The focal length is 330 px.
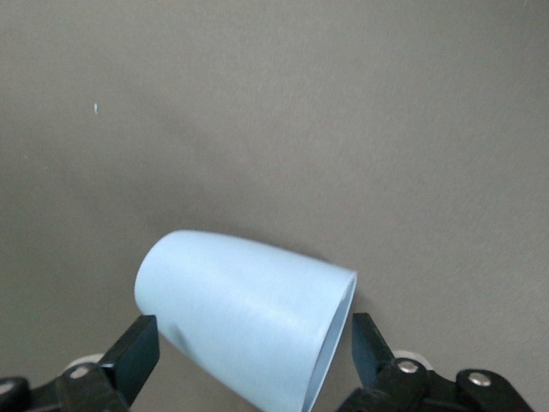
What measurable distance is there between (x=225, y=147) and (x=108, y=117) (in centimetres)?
10.7

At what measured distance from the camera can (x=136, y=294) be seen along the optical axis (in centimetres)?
17.0

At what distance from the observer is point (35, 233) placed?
27.2 cm

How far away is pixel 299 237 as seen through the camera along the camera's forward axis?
219 mm

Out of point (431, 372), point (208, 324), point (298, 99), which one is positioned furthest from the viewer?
point (298, 99)

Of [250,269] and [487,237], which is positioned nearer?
[250,269]

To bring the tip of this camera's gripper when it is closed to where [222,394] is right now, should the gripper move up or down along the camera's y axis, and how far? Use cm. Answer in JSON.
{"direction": "down", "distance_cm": 6.1}

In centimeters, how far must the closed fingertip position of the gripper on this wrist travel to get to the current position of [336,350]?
6.8

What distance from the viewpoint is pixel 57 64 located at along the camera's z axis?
0.285m

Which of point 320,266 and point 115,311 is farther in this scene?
point 115,311

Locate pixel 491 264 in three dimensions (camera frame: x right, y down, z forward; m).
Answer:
(0.124, 0.032, 0.190)

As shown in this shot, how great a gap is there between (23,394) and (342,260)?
16.4cm

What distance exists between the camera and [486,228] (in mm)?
193

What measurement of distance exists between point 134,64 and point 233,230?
6.28 inches

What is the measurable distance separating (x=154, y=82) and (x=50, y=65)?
0.109 meters

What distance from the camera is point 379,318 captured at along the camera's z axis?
20.2 cm

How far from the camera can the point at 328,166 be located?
219 mm

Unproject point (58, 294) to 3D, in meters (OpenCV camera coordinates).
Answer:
(-0.173, 0.067, 0.260)

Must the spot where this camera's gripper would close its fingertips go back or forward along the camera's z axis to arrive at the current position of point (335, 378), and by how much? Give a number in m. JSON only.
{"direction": "forward", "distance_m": 0.041}

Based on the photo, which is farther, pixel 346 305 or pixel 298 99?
pixel 298 99

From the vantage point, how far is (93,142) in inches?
10.52

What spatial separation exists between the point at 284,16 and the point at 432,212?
170 millimetres

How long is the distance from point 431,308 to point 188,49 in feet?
0.817

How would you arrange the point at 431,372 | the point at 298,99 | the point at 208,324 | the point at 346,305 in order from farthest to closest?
the point at 298,99
the point at 346,305
the point at 208,324
the point at 431,372

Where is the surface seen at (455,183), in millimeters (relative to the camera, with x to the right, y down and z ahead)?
(108, -16, 199)

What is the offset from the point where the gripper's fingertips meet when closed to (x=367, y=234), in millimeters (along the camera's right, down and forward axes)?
(67, -47, 45)

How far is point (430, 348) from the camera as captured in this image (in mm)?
194
